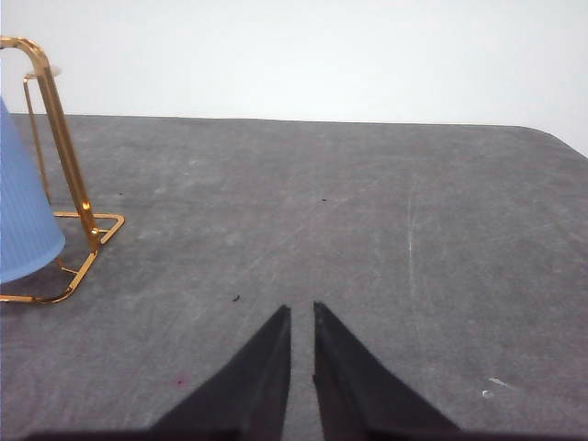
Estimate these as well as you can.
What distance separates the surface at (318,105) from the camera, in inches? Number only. 26.8
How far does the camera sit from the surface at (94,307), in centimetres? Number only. 30.2
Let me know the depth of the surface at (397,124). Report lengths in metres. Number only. 0.688
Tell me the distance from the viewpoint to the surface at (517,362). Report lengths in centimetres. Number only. 26.7
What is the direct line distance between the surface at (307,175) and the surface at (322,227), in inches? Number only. 4.8
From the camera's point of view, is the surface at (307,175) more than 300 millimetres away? Yes.
